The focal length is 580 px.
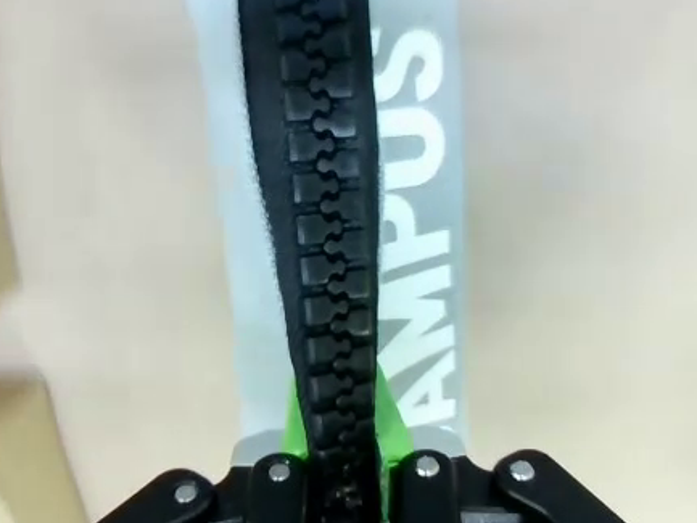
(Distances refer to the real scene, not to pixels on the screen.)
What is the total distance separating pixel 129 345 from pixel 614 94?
26.0cm

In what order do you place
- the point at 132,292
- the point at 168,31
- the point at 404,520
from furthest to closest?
the point at 132,292 → the point at 168,31 → the point at 404,520

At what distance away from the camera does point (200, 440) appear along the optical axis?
29.1cm

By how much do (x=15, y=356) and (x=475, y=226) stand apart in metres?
0.248

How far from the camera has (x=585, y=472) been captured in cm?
29.5

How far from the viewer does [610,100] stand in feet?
0.787

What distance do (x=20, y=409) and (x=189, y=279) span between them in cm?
11.4

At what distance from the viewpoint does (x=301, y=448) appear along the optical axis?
116 millimetres

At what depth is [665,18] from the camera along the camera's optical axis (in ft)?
0.749

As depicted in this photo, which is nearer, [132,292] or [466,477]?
[466,477]

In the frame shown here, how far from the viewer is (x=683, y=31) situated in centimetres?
22.9

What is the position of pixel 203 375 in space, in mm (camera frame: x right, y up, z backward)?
(-71, -57, -280)

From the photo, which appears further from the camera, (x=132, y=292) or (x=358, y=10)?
(x=132, y=292)

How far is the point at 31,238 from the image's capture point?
0.261 m

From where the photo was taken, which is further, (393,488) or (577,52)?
(577,52)

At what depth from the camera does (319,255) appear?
0.352ft

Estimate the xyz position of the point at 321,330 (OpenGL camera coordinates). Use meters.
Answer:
(-0.005, -0.013, -0.110)

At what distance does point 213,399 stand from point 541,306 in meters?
0.167

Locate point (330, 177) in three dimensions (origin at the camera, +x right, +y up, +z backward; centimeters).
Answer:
(-0.3, 1.5, -10.4)

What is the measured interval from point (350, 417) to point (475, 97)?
0.172 m

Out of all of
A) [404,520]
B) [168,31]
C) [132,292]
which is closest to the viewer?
[404,520]

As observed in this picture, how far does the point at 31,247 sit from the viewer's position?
262 millimetres

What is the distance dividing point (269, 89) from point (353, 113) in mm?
16
